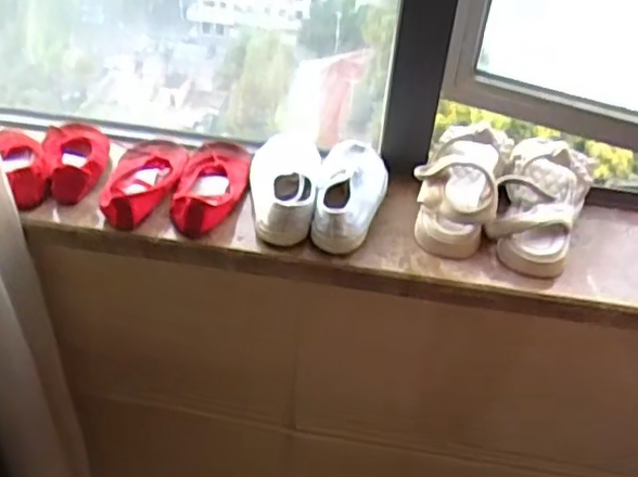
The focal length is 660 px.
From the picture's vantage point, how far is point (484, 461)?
0.88 m

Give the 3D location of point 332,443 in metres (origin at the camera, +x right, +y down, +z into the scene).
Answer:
(0.019, 0.284, 0.906)

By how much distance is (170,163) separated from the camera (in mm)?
784

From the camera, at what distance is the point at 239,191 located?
2.487 ft

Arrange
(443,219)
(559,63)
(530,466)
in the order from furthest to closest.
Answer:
(559,63)
(530,466)
(443,219)

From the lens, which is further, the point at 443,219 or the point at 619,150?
the point at 619,150

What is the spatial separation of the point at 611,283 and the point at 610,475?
316 millimetres

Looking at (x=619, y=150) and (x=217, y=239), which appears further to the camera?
(x=619, y=150)

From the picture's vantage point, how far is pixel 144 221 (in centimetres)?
70.9

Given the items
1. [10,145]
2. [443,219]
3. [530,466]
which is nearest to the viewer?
[443,219]

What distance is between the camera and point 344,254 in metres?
0.69

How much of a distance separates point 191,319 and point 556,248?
424 millimetres

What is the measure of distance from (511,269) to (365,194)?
0.577ft

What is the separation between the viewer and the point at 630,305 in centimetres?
66.6

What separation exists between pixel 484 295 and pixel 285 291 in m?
0.21

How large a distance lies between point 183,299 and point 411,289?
0.27m

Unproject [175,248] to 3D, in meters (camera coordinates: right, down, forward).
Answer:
(-0.154, 0.011, 0.703)

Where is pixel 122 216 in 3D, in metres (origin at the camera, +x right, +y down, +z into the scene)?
(-0.210, -0.024, 0.699)

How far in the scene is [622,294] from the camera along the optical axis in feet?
2.22

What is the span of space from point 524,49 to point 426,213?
0.59m

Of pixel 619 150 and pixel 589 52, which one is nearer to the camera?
pixel 619 150

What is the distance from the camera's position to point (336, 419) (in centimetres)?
87.4

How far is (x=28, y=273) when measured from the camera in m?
0.74
